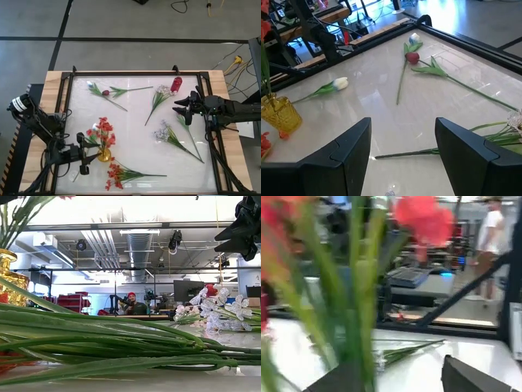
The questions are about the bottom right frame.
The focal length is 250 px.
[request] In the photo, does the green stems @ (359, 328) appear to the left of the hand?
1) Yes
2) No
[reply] 1)
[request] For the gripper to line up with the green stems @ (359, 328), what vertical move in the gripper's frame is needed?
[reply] up: 0.015 m
